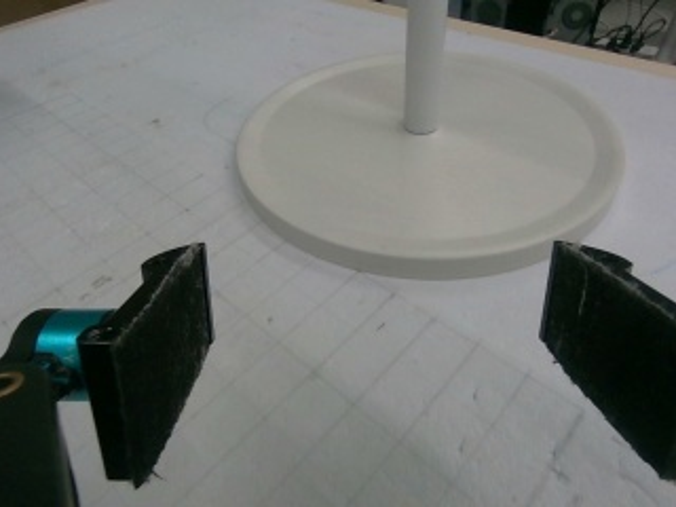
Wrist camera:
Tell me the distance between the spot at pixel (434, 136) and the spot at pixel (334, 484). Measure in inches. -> 7.2 in
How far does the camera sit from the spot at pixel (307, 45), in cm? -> 38.5 cm
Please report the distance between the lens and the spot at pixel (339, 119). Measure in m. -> 0.272 m
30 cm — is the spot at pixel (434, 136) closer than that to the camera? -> Yes
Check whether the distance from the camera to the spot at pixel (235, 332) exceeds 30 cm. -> No
